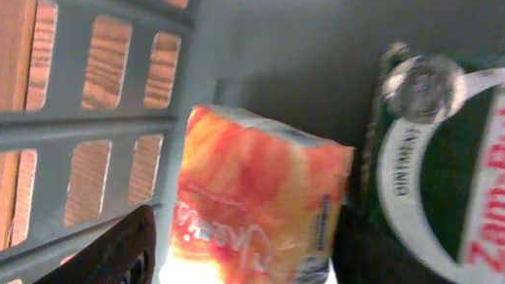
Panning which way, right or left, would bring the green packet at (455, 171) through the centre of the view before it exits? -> Right
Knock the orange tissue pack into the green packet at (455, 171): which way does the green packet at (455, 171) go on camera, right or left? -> Right
